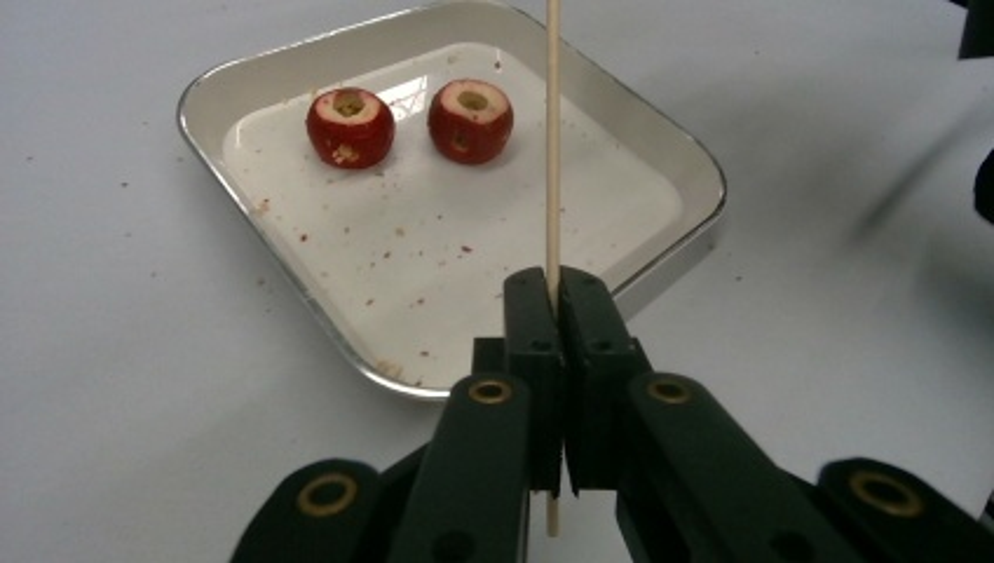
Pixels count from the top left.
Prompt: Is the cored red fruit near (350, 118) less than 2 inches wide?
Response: Yes

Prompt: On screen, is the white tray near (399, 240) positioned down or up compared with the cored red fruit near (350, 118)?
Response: Down

